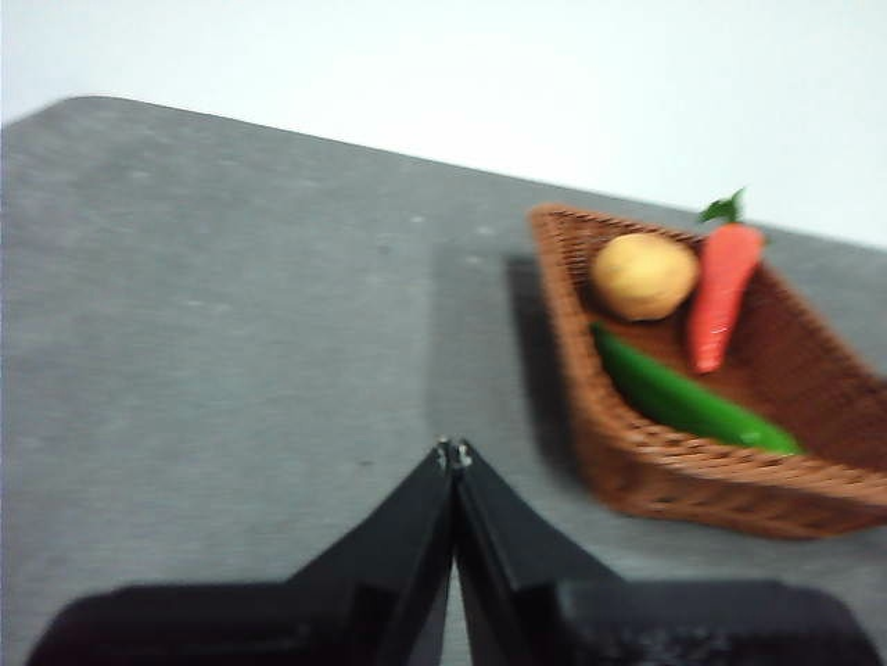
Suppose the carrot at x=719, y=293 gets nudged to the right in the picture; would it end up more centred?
No.

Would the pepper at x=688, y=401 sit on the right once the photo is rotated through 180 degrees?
No.

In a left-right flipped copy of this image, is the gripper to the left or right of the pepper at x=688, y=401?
Right.

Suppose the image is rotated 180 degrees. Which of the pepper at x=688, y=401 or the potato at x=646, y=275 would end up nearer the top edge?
The pepper.

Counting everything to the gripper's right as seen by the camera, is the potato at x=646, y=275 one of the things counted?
Yes.

